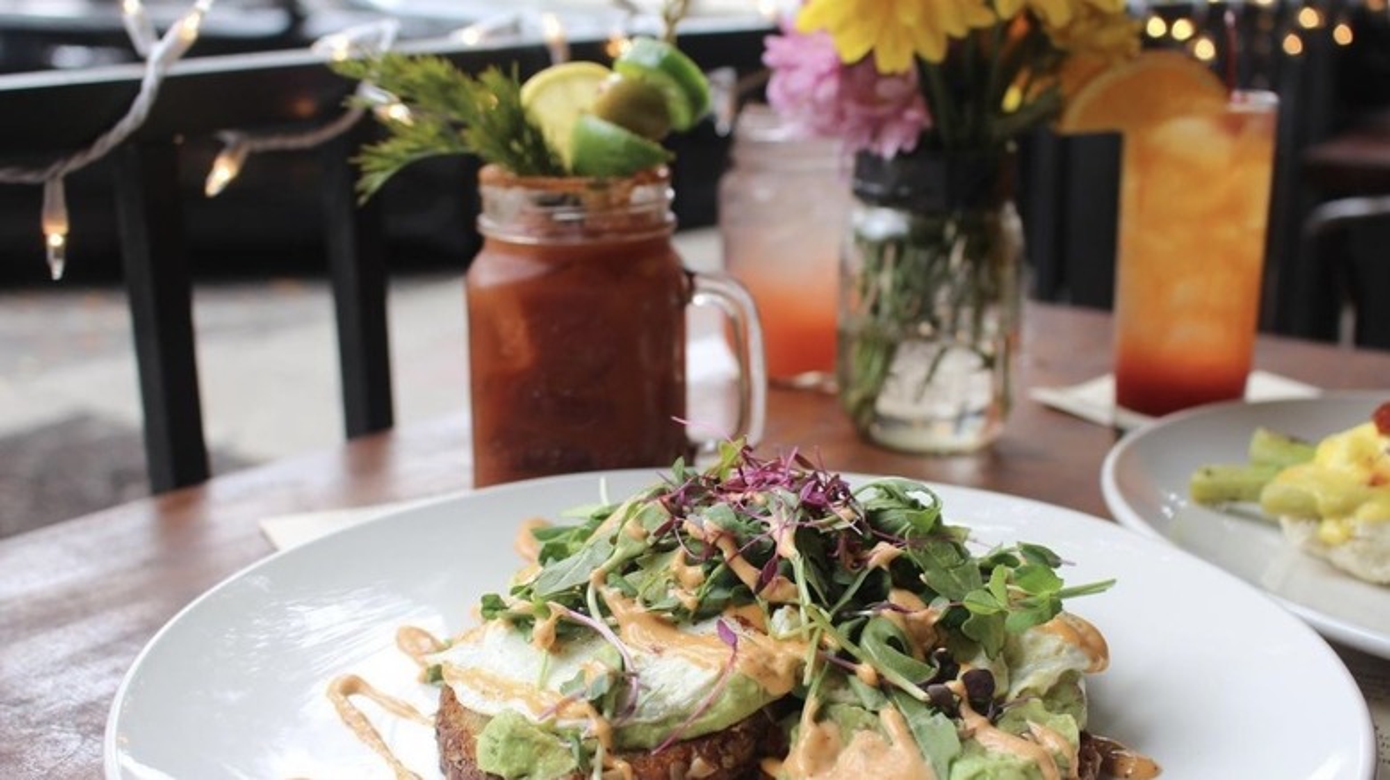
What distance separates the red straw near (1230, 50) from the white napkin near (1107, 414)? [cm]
About 17.9cm, straight-line.

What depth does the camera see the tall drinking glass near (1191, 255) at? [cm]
Roughly 107.1cm.

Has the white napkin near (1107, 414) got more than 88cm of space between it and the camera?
Yes

